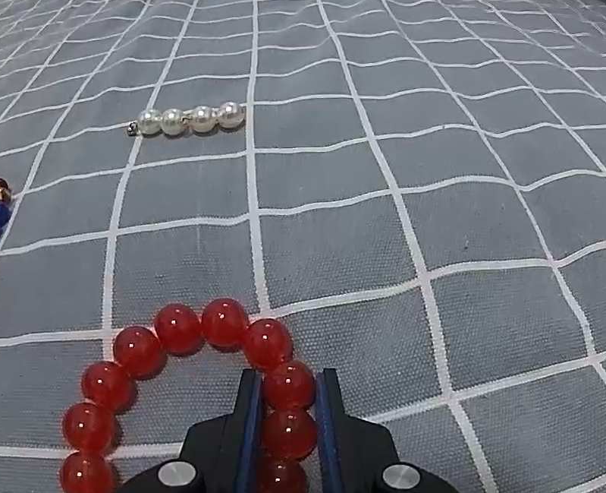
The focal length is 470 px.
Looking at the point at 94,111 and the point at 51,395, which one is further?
the point at 94,111

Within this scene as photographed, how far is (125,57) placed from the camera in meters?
0.26

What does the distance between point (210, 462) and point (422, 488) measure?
0.04 meters

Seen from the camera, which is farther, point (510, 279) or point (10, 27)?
point (10, 27)

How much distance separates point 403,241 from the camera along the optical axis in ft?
0.48

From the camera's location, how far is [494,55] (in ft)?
0.83

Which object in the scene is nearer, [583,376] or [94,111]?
[583,376]

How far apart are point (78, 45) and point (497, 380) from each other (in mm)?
335

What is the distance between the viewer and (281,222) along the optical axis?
0.15 m

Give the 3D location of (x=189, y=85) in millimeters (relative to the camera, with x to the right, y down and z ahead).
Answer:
(-58, -84, 227)

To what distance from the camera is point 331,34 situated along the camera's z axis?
0.27 meters

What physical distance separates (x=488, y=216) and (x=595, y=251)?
42 millimetres

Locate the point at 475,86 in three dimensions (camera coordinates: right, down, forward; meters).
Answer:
(0.089, -0.083, 0.220)

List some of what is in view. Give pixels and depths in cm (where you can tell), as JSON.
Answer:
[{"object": "red bracelet", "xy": [175, 385]}, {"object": "bedspread", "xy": [433, 157], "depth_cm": 17.7}]

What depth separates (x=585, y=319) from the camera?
127mm

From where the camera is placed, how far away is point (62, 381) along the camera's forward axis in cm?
11.7

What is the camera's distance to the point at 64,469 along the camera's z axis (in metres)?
0.10

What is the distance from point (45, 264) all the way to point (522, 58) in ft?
0.91
